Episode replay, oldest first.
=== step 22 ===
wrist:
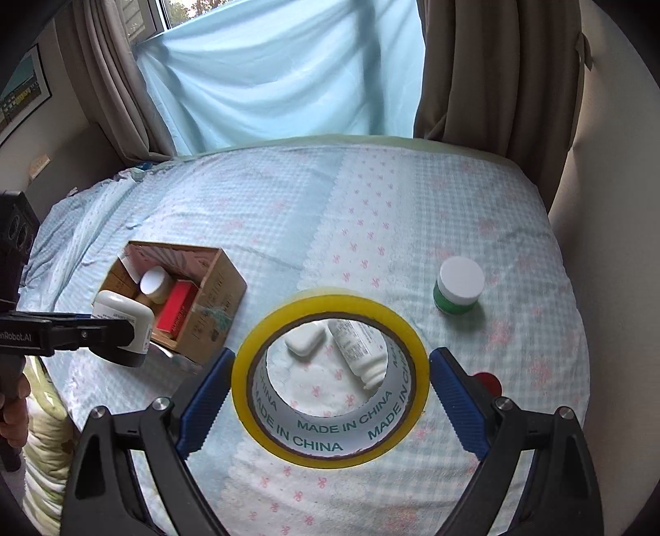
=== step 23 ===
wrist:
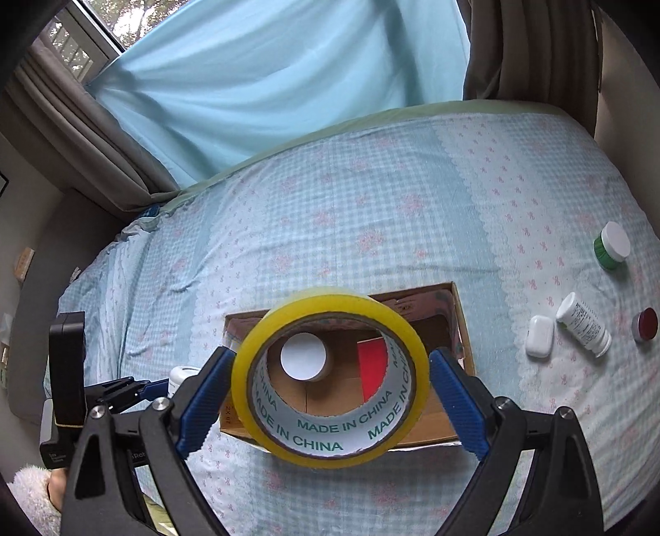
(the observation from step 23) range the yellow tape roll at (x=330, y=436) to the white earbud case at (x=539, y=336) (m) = 0.289
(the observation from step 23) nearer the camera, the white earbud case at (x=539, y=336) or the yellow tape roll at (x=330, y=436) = yellow tape roll
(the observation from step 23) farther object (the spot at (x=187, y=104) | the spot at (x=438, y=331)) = spot at (x=187, y=104)
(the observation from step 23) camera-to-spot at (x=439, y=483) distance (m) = 0.217
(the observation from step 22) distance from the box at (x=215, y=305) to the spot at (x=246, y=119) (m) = 0.874
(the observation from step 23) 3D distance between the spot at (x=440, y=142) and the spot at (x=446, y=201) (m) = 0.160
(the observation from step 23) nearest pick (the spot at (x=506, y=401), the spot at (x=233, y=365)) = spot at (x=506, y=401)
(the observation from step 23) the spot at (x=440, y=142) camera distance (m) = 0.421
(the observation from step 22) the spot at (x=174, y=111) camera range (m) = 0.829
